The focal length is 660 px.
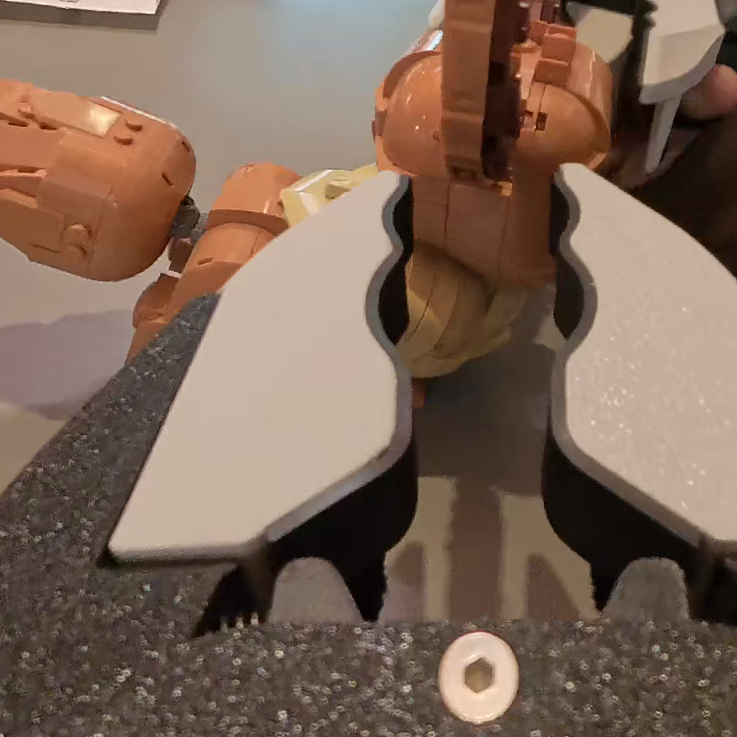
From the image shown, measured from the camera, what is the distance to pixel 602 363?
0.261ft

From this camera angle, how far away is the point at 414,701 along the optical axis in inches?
2.17

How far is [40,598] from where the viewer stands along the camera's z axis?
71mm

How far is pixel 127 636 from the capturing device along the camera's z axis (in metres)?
0.067

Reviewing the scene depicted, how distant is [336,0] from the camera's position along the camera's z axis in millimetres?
668

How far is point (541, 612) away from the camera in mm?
207
